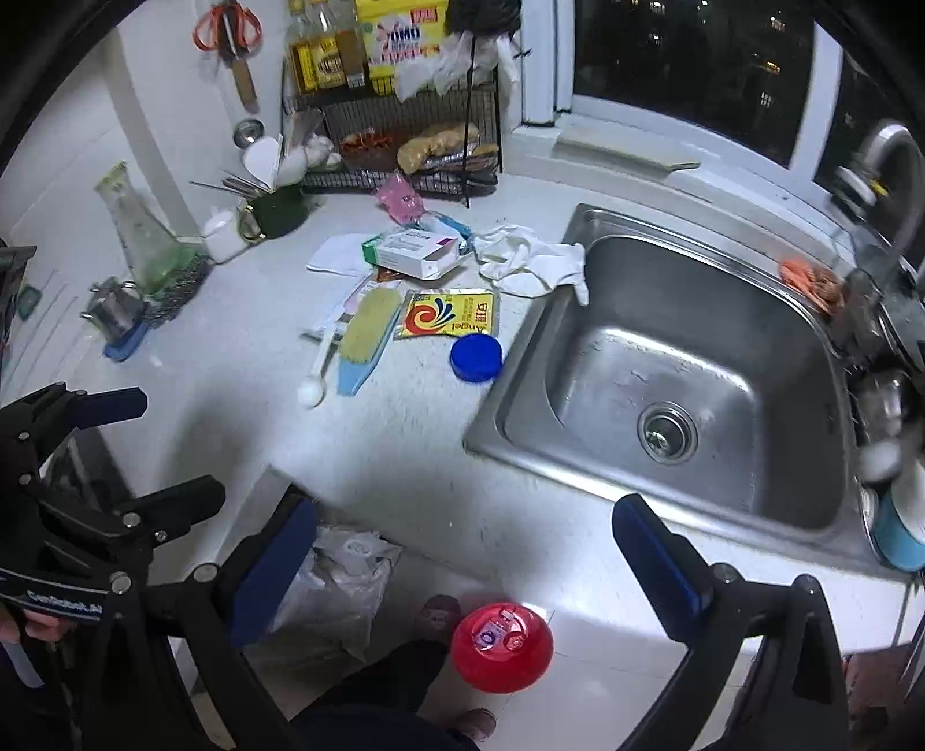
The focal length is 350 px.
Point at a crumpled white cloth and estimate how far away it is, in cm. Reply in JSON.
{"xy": [529, 263], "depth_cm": 32.3}
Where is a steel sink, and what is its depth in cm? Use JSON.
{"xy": [665, 398], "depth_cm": 46.7}
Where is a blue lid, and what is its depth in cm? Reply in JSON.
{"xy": [476, 357], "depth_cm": 28.1}
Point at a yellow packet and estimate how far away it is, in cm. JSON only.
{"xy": [453, 314], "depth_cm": 32.2}
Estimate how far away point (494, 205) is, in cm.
43.8
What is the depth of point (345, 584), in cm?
70.1
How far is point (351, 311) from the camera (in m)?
0.342
